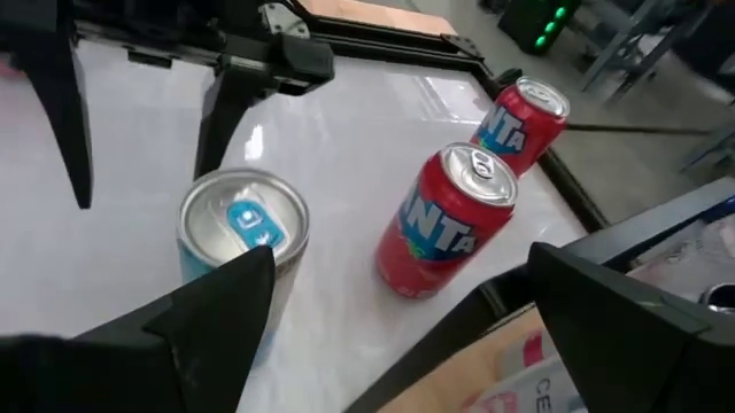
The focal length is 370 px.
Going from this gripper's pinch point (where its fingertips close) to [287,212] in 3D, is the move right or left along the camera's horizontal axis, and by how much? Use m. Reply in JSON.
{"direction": "left", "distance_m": 0.044}

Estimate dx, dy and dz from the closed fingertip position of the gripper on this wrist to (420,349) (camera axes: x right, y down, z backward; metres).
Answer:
(0.009, 0.033, -0.024)

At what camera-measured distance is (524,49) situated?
310.1 cm

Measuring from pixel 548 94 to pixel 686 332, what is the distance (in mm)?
321

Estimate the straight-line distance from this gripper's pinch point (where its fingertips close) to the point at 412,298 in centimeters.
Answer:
20.9

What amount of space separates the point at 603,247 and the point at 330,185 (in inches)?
10.29

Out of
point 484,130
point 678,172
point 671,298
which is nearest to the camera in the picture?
point 671,298

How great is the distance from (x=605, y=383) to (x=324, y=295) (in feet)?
0.744

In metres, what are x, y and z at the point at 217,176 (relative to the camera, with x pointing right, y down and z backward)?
(-0.064, -0.013, -0.161)

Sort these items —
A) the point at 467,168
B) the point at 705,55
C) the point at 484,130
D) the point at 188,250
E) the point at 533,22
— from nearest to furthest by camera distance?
1. the point at 188,250
2. the point at 467,168
3. the point at 484,130
4. the point at 533,22
5. the point at 705,55

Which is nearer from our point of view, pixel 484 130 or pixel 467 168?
pixel 467 168

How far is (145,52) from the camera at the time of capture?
0.185 meters

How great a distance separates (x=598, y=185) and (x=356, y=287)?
2.259 meters

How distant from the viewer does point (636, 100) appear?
3.143 metres

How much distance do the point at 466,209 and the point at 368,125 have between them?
24.6cm

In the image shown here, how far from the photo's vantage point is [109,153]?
1.014 feet

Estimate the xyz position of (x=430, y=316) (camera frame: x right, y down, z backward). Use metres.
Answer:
(0.053, 0.090, -0.303)

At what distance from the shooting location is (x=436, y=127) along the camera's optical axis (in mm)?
477

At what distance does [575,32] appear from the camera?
3.155 meters

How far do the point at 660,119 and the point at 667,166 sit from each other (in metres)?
0.761

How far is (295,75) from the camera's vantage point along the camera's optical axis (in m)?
0.205

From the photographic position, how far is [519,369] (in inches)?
8.76

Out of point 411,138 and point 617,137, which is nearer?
point 411,138

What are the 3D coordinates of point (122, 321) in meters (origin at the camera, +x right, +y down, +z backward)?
(-0.041, 0.020, -0.062)

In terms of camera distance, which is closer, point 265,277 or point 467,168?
point 265,277

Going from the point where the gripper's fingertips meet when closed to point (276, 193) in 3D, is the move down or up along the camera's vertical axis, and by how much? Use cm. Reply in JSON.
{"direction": "up", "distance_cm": 2.4}

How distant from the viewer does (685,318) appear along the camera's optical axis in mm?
69
